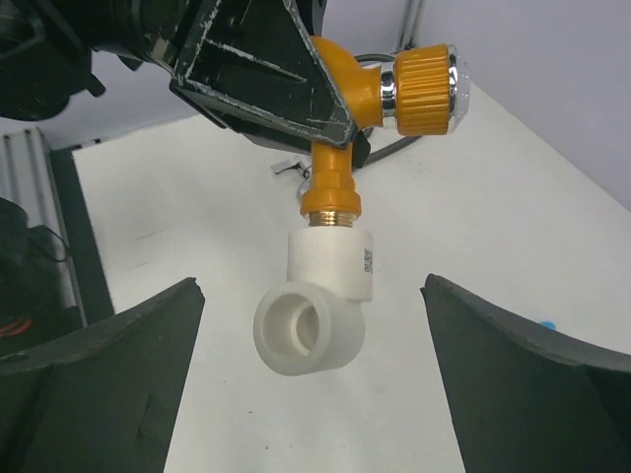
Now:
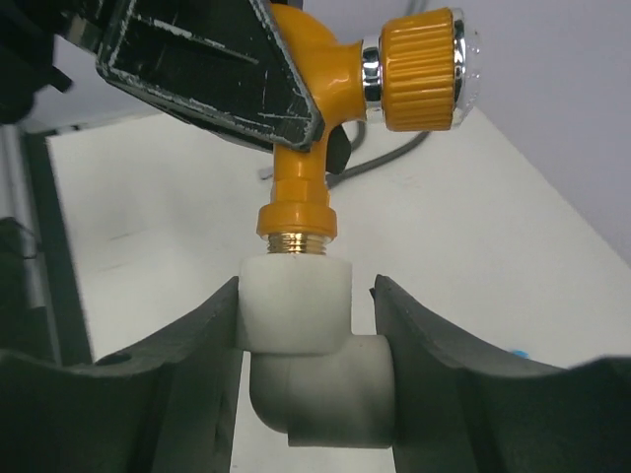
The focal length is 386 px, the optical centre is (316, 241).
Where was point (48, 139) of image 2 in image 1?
[73, 153]
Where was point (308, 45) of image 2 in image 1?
moved
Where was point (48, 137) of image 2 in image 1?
[73, 151]
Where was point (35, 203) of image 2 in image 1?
[63, 212]
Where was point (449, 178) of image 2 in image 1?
[461, 161]
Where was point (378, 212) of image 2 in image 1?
[392, 198]
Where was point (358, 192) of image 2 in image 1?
[371, 180]
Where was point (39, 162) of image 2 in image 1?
[66, 174]
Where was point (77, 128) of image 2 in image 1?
[99, 141]
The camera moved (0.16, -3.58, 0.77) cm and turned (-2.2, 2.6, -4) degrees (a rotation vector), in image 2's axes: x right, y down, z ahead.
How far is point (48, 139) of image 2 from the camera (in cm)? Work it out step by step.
Same point in image 1: (73, 153)
Lens distortion: small
Without the rotation = (73, 153) rotated by (2.2, -2.6, 4) degrees = (53, 116)
Disparity in y = 116 - 139 = -23 px
Pixels from centre = 116 - 241 = -125 px
Depth = (focal length * move down - pixels from centre * move ahead) / disparity = (386 * (-3.58) - (-125) * 0.77) / (-23) = (-1381.88 - (-96.25)) / (-23) = -1285.63 / (-23) = 55.9 cm
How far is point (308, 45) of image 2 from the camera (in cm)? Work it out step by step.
Same point in image 1: it moved, so can't triangulate
Depth: about 12.8 cm
